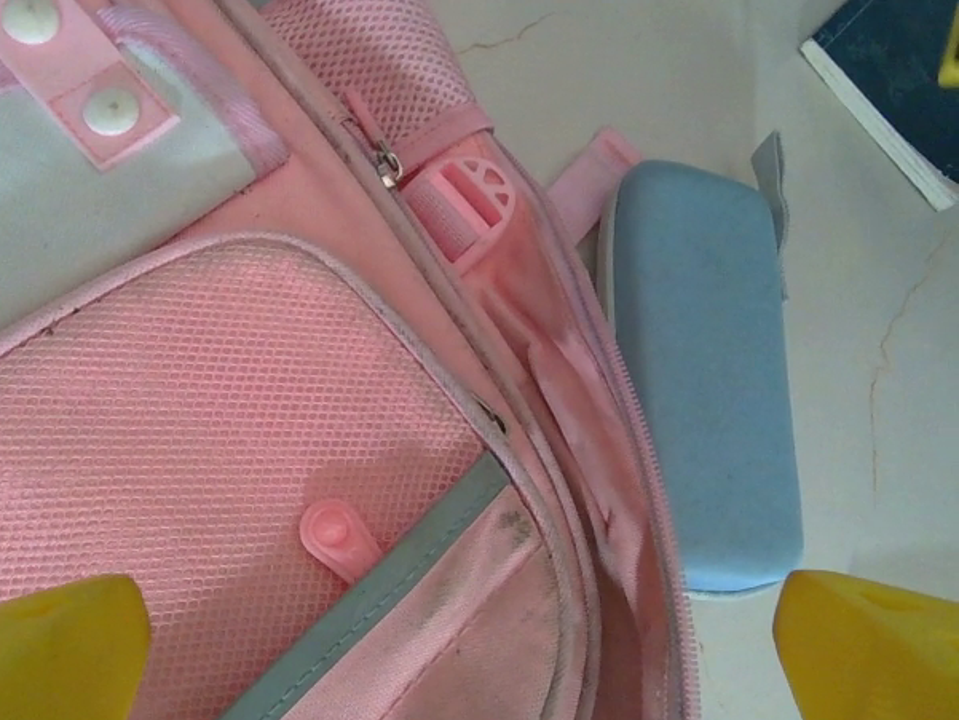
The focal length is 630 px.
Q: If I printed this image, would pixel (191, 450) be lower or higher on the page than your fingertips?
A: higher
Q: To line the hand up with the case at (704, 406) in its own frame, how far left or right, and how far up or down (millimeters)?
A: right: 92 millimeters, down: 40 millimeters
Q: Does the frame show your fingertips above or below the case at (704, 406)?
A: below
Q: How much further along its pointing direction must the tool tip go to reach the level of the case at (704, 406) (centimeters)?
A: about 13.5 centimeters
